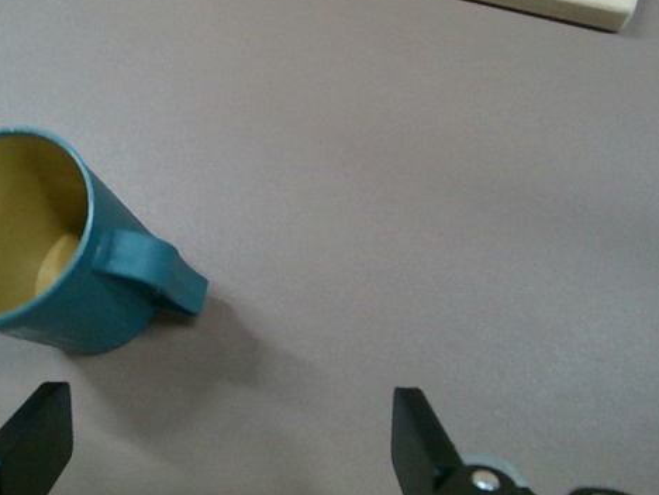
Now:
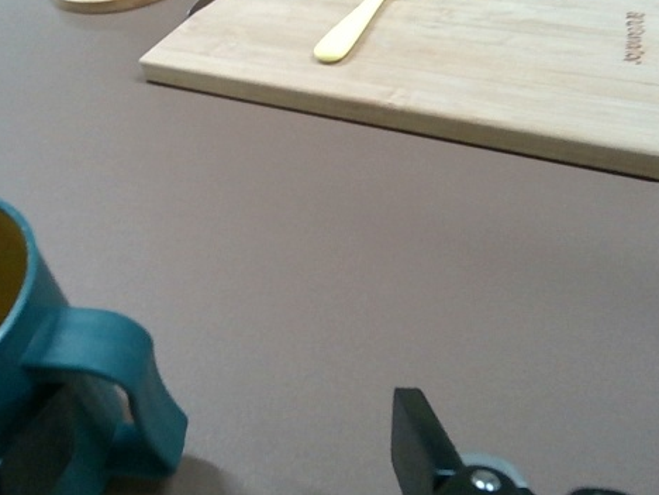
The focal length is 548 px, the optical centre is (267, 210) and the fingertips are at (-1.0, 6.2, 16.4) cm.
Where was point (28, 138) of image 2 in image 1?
out of view
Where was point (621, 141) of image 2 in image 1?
out of view
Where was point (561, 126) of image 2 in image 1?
out of view
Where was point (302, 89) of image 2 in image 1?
out of view
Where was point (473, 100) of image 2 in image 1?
out of view
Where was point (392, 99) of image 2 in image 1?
out of view
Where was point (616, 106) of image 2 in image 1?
out of view
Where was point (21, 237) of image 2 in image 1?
[76, 163]
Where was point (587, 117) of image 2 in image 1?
out of view
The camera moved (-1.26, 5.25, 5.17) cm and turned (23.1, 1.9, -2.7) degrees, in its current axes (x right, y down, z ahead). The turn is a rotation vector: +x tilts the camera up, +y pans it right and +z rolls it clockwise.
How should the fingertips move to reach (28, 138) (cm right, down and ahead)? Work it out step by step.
In image 1: out of view, so can't triangulate
Estimated depth ~ 35.7 cm
Right of the camera = (x - centre x) * depth / focal length = (28 - 267) * 35.7 / 548 = -15.6 cm
Down from the camera = (y - centre y) * depth / focal length = (138 - 210) * 35.7 / 548 = -4.7 cm
Offset = (right, down, depth) - fingertips = (-15.6, -4.7, 35.7) - (-1.0, 6.2, 16.4) = (-14.6, -10.9, 19.3) cm
Between the fingers? no
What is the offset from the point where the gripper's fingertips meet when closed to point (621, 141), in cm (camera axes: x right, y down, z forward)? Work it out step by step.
In image 1: out of view, so can't triangulate
Estimated depth ~ 27.4 cm
Right of the camera ~ 17.9 cm
Down from the camera ~ -3.5 cm
Offset = (right, down, depth) - fingertips = (17.9, -3.5, 27.4) - (-1.0, 6.2, 16.4) = (18.9, -9.7, 11.0) cm
Between the fingers? no
